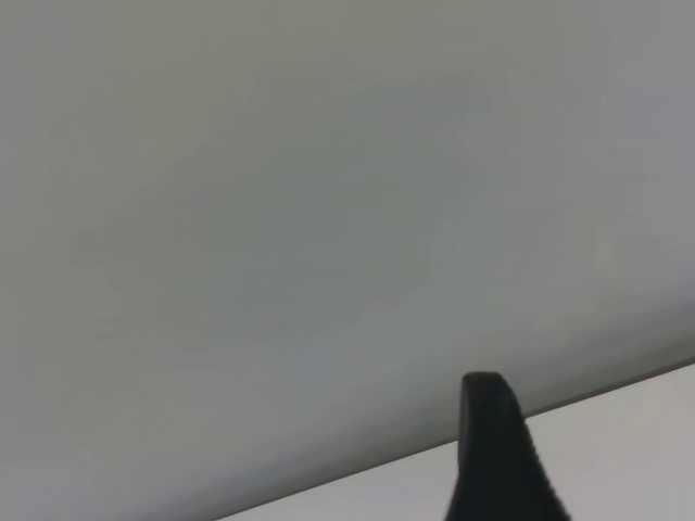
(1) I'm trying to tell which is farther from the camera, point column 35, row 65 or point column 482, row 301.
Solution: Point column 482, row 301
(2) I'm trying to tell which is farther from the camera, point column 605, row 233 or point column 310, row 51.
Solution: Point column 605, row 233
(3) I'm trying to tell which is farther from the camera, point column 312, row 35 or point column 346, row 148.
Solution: Point column 346, row 148
